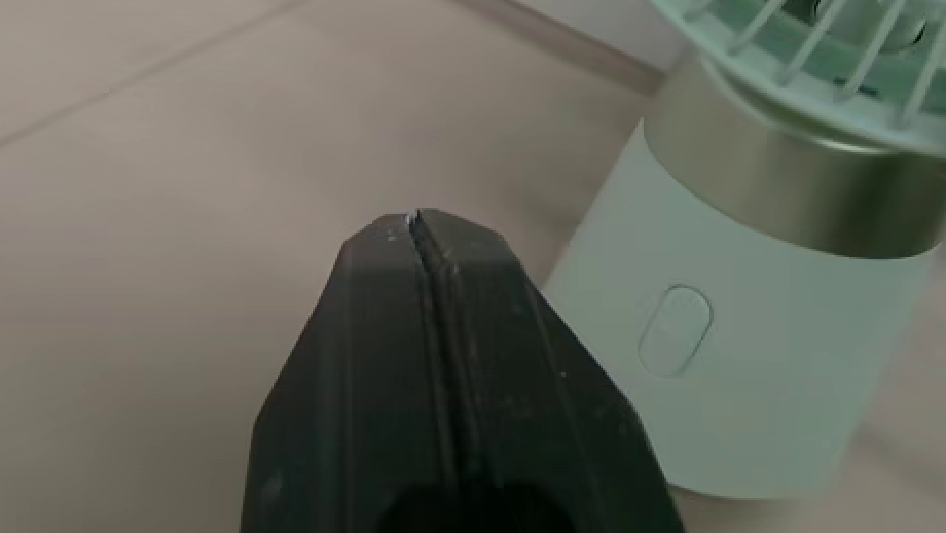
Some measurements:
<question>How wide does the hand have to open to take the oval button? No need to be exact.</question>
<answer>Approximately 0.01 meters</answer>
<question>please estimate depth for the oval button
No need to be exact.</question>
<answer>Approximately 0.18 meters</answer>
